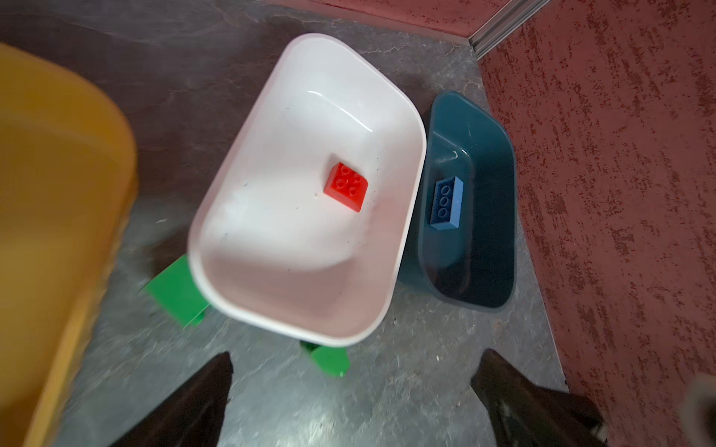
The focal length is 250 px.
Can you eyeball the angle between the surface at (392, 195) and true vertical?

9°

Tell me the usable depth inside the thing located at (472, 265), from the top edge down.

63 mm

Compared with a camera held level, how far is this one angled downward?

59°

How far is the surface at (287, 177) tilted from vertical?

89°

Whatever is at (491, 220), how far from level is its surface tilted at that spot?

85°

